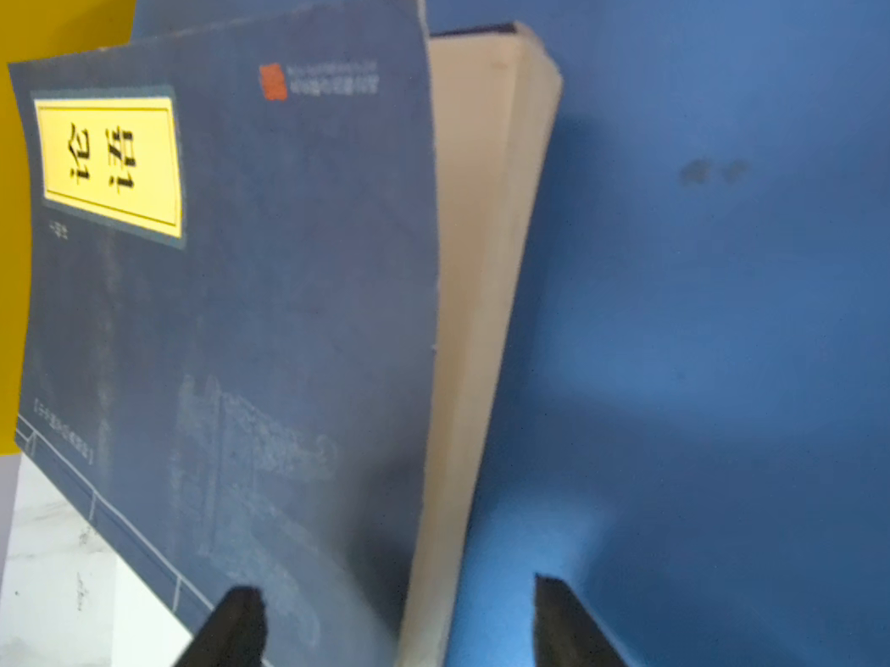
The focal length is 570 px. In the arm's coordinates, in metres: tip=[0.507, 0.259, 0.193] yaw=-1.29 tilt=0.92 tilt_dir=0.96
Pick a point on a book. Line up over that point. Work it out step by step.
Book: at (289, 171)
Going straight down, the gripper lands at: (383, 610)
Error right in the picture ~ -0.007 m
Error up in the picture ~ 0.069 m
Picture right, in the arm's axes = (cos(yaw), sin(yaw)) = (cos(-1.29), sin(-1.29)) = (0.277, -0.961)
Picture up, in the arm's axes = (-sin(yaw), cos(yaw)) = (0.961, 0.277)
Move = error right * picture right + error up * picture up = -0.007 * (0.277, -0.961) + 0.069 * (0.961, 0.277) = (0.064, 0.026) m
Target = tip + move = (0.507, 0.259) + (0.064, 0.026) = (0.571, 0.285) m
Length of the move = sqrt(0.064**2 + 0.026**2) = 0.069 m
Already lined up (within 0.02 m)? 0.069 >= 0.02, so no
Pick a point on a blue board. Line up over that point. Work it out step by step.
Blue board: at (848, 458)
Going straight down, the gripper lands at: (383, 610)
Error right in the picture ~ 0.063 m
Error up in the picture ~ 0.023 m
Picture right, in the arm's axes = (cos(yaw), sin(yaw)) = (cos(-1.29), sin(-1.29)) = (0.277, -0.961)
Picture up, in the arm's axes = (-sin(yaw), cos(yaw)) = (0.961, 0.277)
Move = error right * picture right + error up * picture up = 0.063 * (0.277, -0.961) + 0.023 * (0.961, 0.277) = (0.040, -0.054) m
Target = tip + move = (0.507, 0.259) + (0.040, -0.054) = (0.547, 0.205) m
Length of the move = sqrt(0.040**2 + (-0.054)**2) = 0.067 m
Already lined up (within 0.02 m)? 0.067 >= 0.02, so no
